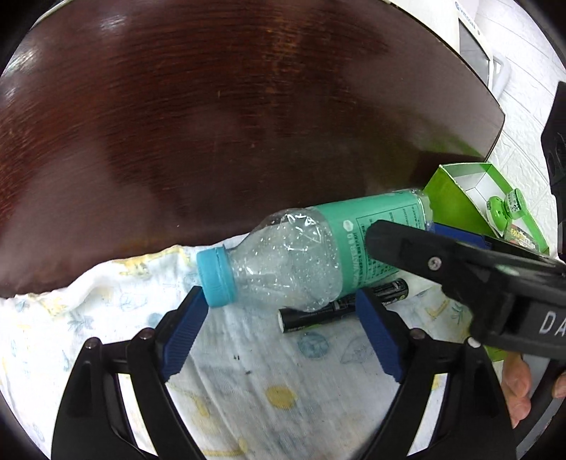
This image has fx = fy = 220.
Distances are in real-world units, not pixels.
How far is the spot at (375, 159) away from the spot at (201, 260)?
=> approx. 110 millimetres
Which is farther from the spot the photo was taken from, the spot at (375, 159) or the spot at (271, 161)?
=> the spot at (375, 159)
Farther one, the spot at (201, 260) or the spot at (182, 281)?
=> the spot at (182, 281)
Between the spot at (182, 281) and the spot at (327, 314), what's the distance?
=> approx. 83 millimetres
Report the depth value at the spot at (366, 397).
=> approx. 97 millimetres
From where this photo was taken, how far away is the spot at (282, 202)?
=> approx. 114 millimetres
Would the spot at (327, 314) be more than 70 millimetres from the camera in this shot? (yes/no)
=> yes
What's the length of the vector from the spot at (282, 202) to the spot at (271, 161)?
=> approx. 28 millimetres
